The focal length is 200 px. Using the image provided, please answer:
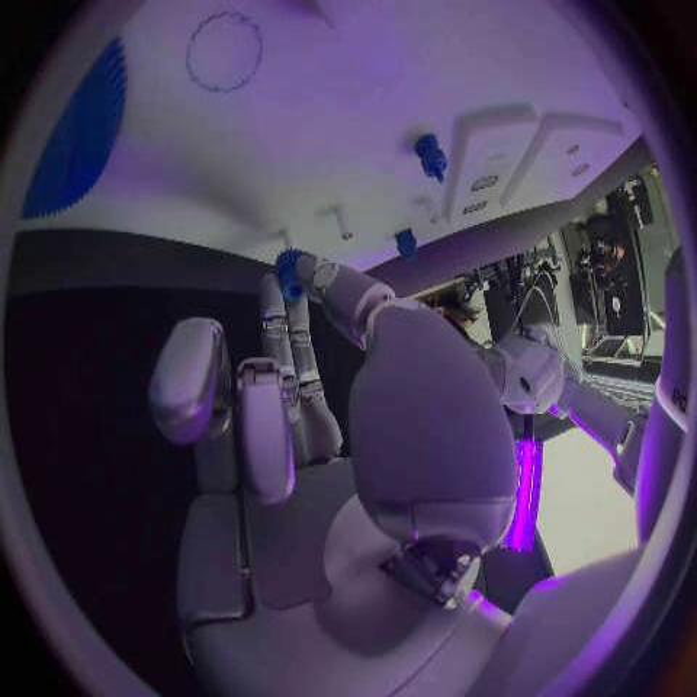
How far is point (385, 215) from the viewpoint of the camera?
15.0cm

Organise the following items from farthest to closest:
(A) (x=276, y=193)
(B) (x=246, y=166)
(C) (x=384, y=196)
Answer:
1. (C) (x=384, y=196)
2. (A) (x=276, y=193)
3. (B) (x=246, y=166)

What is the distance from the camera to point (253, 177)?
77mm

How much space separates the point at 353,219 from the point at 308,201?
0.047 m

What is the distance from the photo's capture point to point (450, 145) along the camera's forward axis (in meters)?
0.084

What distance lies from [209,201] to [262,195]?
1.13 inches

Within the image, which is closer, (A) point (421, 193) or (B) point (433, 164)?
(B) point (433, 164)

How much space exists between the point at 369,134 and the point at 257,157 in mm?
54

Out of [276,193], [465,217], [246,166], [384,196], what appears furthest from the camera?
[465,217]

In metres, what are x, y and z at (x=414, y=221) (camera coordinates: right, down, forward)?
(0.069, -0.099, 0.169)

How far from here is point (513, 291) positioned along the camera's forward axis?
619 mm

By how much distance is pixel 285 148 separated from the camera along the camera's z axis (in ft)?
0.227

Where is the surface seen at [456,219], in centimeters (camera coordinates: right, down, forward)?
(12.0, -10.8, 17.0)

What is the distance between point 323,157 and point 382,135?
0.104ft

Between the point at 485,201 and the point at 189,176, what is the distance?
22.2 centimetres

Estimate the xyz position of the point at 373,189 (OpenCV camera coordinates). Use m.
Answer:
(0.021, -0.086, 0.115)

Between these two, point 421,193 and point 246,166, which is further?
point 421,193

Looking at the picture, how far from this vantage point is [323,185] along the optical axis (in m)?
0.100

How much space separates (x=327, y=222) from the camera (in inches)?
5.46

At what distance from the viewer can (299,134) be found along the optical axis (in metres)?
0.065

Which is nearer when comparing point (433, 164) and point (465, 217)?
point (433, 164)

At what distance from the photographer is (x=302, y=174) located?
0.288 ft

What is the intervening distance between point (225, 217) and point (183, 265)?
0.229 ft
